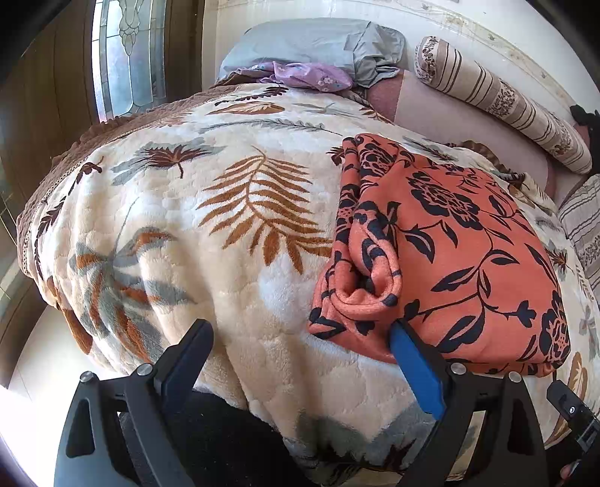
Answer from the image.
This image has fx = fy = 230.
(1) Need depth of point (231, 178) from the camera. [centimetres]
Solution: 20.8cm.
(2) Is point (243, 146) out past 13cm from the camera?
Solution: Yes.
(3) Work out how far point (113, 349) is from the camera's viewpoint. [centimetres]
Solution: 12.6cm.
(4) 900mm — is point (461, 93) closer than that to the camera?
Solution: Yes.
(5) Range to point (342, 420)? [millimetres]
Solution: 104mm.
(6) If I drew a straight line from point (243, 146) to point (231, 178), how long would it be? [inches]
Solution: 3.5in.
